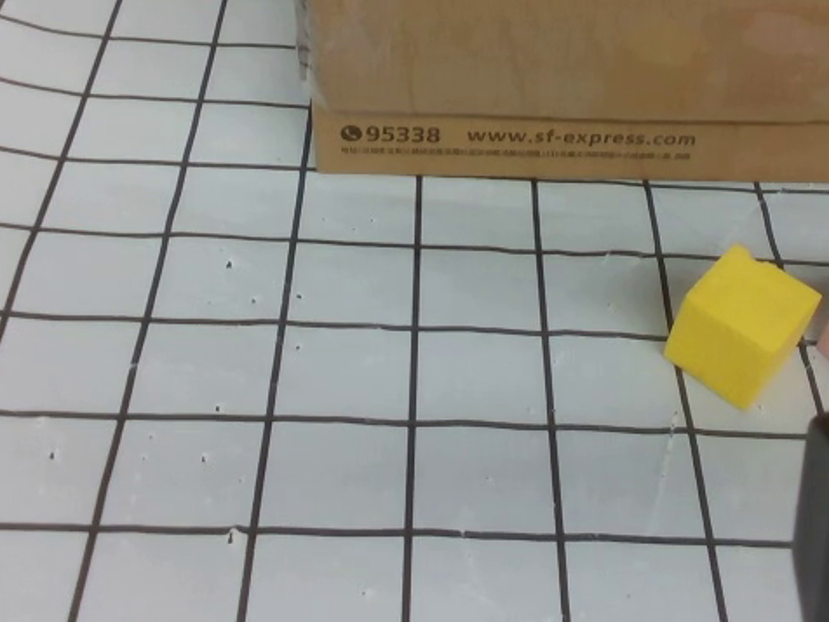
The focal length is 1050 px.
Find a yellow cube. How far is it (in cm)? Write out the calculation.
Location: (746, 314)
Opposite edges: (700, 379), (777, 269)
Size in pixels = √((777 − 700)² + (379 − 269)²) = 134 px
Actual size ≈ 4.9 cm
Distance = focal length × actual size / size in pixels = 1050 × 4.9 / 134 = 38.4 cm
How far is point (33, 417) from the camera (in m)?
0.361
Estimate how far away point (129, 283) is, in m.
0.404
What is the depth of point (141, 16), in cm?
51.6
